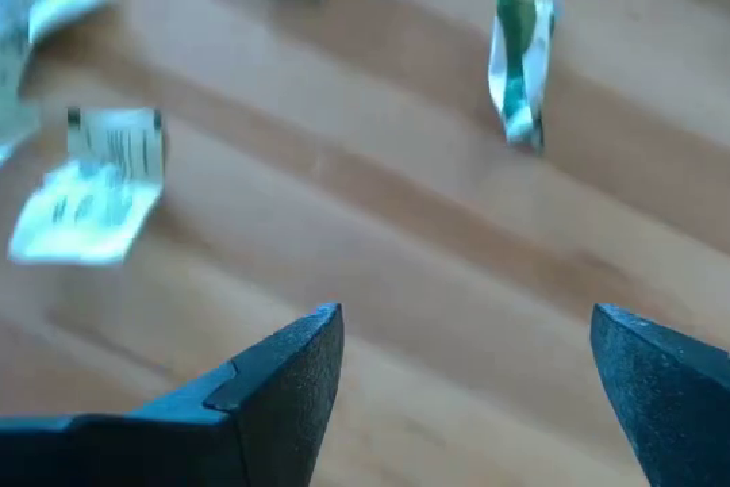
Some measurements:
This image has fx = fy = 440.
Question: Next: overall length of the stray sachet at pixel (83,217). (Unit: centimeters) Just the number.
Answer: 6.0

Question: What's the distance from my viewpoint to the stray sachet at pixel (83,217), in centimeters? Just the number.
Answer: 14.3

